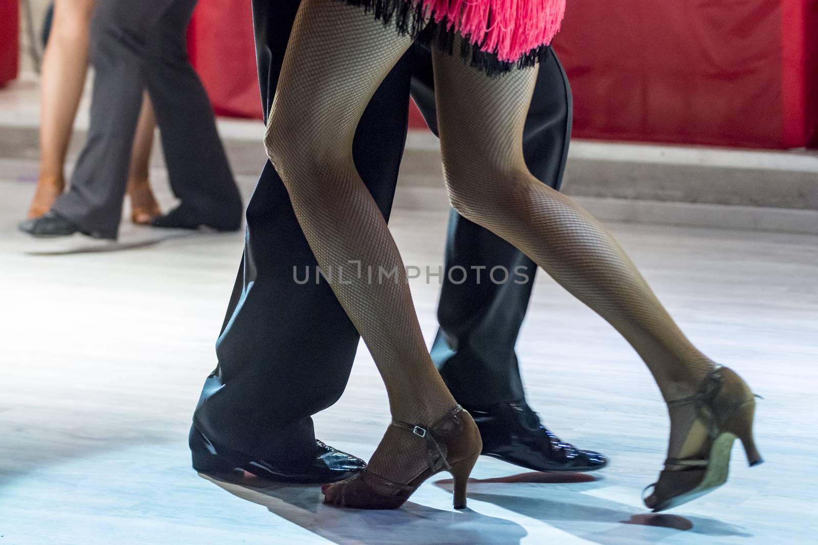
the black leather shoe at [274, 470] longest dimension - 0.3 m.
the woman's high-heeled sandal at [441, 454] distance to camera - 2.3 m.
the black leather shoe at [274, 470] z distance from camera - 2.5 m.
